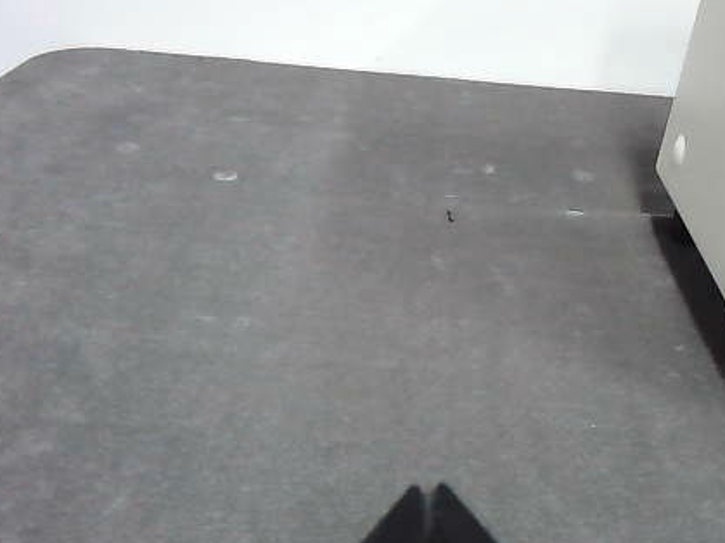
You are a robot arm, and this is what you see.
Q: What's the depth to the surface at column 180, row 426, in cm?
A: approximately 30.9 centimeters
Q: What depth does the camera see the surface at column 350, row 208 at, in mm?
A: approximately 484 millimeters
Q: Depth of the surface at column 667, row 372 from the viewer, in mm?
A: approximately 349 millimeters
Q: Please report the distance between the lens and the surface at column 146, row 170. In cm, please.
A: approximately 51.6 centimeters
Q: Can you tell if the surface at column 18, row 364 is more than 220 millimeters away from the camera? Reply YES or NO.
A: YES
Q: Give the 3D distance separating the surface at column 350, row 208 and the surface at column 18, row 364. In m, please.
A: approximately 0.212 meters
